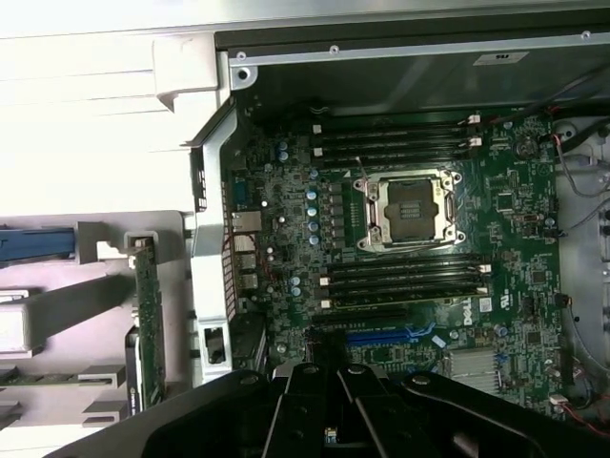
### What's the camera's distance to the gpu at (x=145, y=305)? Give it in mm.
About 295 mm.

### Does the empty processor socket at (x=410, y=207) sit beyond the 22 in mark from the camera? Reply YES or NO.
NO.

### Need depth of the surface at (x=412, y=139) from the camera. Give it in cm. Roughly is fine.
About 34 cm.

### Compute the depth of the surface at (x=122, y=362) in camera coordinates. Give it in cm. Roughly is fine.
About 36 cm.

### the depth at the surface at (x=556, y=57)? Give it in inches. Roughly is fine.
About 9 in.

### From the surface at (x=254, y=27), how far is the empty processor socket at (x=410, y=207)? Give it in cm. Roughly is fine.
About 23 cm.

